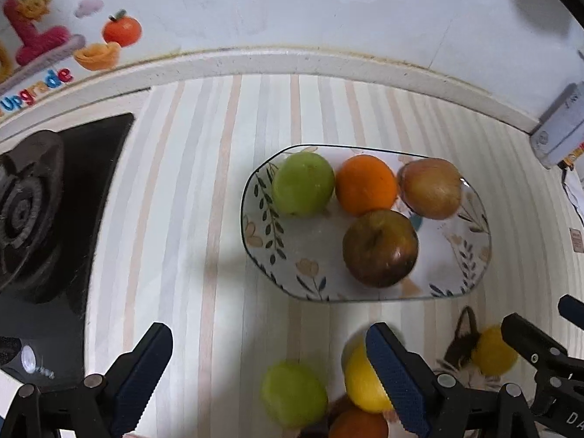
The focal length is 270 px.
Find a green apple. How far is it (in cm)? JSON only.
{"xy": [305, 181], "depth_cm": 20.8}
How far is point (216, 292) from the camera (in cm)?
24.5
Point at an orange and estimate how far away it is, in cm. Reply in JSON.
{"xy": [366, 185], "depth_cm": 21.1}
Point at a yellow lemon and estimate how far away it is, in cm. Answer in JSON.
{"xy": [366, 391], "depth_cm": 17.0}
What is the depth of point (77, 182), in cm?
28.2
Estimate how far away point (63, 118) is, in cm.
33.0
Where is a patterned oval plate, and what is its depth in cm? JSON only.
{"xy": [298, 254], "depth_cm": 24.4}
